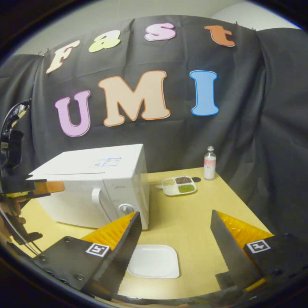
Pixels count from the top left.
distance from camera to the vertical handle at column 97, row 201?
Approximately 29.9 centimeters.
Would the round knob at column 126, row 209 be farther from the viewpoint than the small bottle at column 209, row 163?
No.
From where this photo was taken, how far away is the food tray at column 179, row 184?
Approximately 63.7 centimeters.
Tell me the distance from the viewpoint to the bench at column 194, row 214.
Approximately 44.0 centimeters.
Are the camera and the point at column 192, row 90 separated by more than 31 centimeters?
Yes.
